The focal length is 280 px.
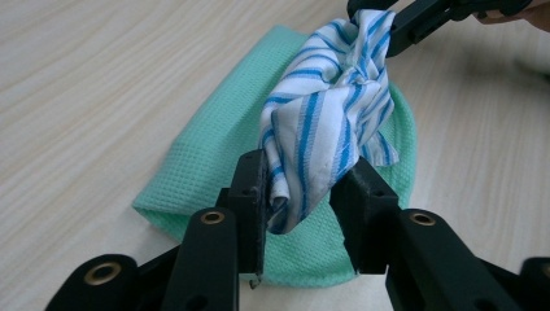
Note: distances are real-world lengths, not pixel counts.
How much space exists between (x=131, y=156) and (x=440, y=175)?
20.2 centimetres

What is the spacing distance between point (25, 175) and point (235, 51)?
15.6 centimetres

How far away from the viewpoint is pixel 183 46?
0.703 feet

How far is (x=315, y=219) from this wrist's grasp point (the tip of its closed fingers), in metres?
0.061

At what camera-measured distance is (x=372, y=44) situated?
125 millimetres

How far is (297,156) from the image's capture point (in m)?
0.088

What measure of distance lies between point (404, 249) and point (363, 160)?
33 millimetres

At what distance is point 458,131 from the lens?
0.217 metres

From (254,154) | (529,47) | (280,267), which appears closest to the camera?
(254,154)

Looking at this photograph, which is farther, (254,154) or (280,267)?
(280,267)

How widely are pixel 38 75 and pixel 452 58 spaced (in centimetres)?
33.1

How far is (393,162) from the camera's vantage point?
177 mm

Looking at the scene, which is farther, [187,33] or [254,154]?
[187,33]

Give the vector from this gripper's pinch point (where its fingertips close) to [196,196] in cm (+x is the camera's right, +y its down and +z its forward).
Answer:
(-4.7, 1.2, 2.2)

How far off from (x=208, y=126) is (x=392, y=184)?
120 mm

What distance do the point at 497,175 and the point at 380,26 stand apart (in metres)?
0.152

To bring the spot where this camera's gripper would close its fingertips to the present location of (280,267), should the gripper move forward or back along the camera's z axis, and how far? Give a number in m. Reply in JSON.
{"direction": "forward", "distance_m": 0.035}

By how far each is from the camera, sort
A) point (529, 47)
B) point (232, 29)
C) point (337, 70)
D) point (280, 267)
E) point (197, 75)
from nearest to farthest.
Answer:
point (337, 70) < point (280, 267) < point (197, 75) < point (232, 29) < point (529, 47)

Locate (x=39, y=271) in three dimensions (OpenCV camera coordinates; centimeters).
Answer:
(-11.1, 5.5, 13.2)

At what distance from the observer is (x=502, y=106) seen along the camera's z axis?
0.238 m

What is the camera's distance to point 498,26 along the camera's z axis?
0.298 m

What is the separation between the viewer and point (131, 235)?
0.477ft

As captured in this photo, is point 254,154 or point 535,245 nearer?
point 254,154

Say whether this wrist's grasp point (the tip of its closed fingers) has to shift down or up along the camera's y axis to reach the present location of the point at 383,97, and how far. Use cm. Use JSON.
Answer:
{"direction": "up", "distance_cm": 3.2}

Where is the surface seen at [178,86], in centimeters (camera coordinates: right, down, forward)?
(-6.7, -4.8, 19.5)

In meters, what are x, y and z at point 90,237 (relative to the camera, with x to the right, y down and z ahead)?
(-0.094, 0.042, 0.142)

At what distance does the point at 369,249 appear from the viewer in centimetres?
7.8
